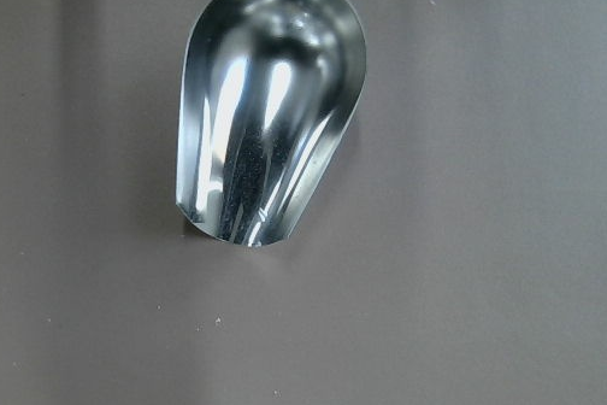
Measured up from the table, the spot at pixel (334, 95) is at 3.1 cm.
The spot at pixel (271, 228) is 1.9 cm above the table.
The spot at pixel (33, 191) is 0.0 cm above the table.
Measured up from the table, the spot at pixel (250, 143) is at 2.3 cm.
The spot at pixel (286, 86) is 2.6 cm above the table.
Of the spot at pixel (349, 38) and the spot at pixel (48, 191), the spot at pixel (48, 191) is lower.
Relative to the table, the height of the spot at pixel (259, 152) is 2.3 cm.
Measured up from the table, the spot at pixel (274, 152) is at 2.4 cm.
